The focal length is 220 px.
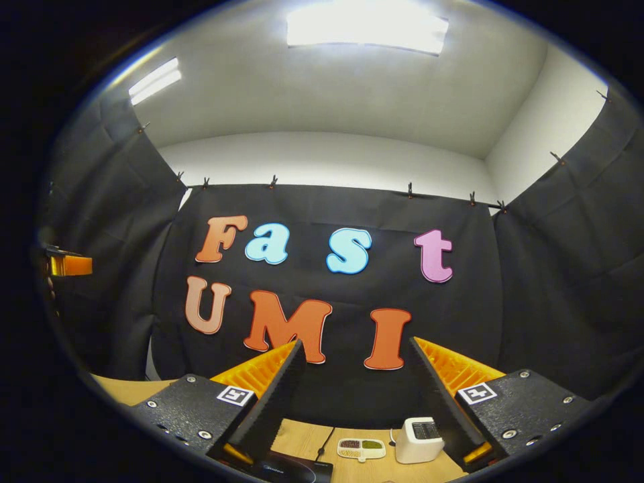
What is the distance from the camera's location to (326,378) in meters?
0.67

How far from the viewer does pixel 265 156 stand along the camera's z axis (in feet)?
7.51

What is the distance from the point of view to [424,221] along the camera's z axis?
2.992ft

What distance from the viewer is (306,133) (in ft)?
7.94

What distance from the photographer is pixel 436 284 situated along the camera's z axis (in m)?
0.76

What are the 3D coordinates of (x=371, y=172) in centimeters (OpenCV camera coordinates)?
(48.8, -81.8, 207.1)

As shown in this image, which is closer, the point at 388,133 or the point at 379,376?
the point at 379,376

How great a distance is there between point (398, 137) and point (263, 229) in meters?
2.22

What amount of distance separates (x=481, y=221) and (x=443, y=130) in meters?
1.85

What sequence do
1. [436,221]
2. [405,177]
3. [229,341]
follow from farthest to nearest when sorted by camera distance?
[405,177] > [436,221] > [229,341]

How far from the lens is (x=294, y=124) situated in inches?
92.55

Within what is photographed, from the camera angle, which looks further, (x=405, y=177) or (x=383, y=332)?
(x=405, y=177)

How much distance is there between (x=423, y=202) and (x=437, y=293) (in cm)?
52.2

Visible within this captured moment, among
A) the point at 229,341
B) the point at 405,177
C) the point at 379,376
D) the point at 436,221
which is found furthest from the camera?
the point at 405,177

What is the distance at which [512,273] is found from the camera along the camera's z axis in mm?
667

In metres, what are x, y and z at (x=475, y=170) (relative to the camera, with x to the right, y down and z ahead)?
(1.833, -1.019, 1.994)

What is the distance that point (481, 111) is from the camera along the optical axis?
4.687ft

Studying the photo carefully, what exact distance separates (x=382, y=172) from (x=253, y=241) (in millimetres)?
1651

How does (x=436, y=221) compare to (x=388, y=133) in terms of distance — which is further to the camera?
(x=388, y=133)

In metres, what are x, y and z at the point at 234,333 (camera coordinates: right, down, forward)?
(-0.387, 0.428, 0.781)

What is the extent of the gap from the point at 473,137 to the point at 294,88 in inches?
87.25

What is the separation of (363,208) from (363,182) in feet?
3.79

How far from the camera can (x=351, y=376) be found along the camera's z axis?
2.166 ft
